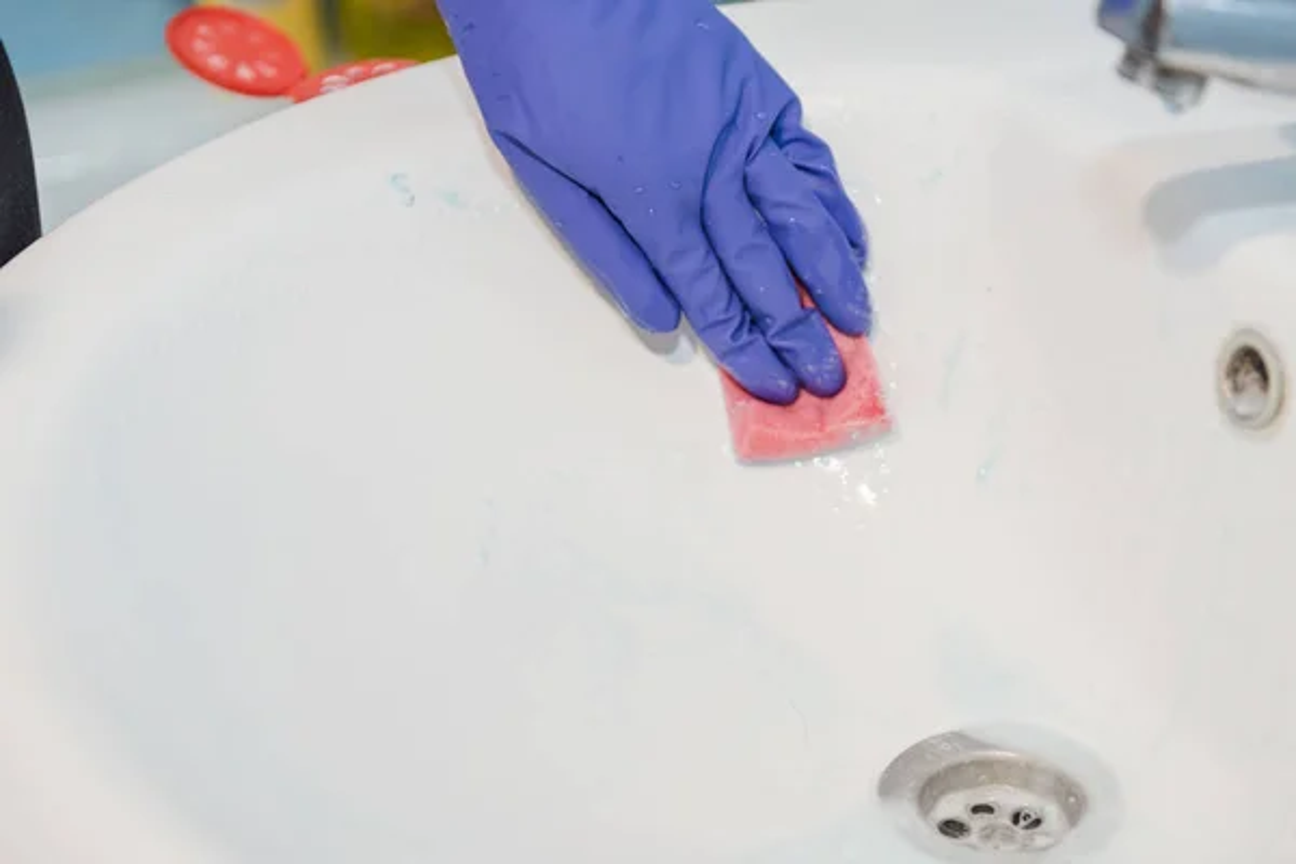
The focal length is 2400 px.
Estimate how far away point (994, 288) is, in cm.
80.2
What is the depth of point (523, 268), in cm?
80.2
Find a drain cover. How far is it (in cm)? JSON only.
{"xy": [983, 795], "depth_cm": 75.1}
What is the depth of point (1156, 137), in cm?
75.8
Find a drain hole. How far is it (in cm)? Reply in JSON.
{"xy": [1251, 381], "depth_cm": 71.3}
